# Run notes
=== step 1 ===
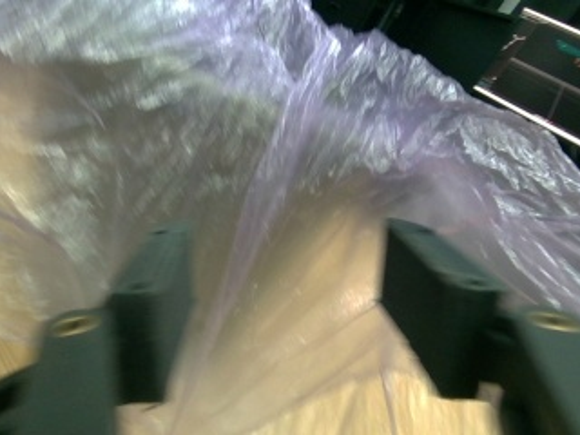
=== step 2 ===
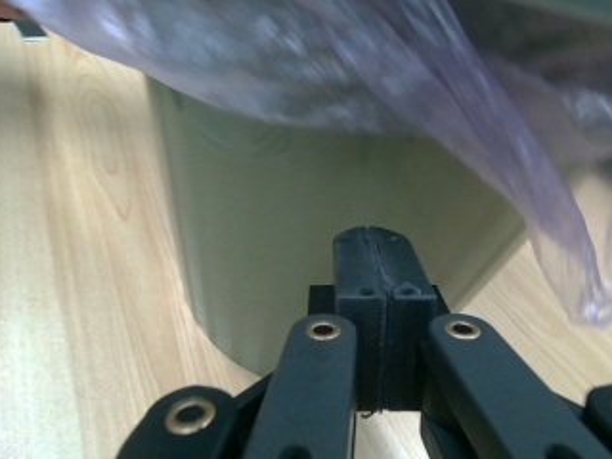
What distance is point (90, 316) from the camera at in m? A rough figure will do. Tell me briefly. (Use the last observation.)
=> Estimated at 0.2 m.
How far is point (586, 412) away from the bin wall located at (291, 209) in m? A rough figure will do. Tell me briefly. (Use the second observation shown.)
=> About 0.1 m, straight-line.
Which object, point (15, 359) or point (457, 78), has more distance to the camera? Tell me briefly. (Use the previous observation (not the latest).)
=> My answer is point (457, 78).
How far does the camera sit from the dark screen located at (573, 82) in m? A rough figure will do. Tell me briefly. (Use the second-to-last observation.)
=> It's about 1.6 m away.
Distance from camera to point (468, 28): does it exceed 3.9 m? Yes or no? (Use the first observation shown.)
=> No.
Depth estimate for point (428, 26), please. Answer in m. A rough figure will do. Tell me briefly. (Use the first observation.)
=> It's roughly 1.9 m from the lens.
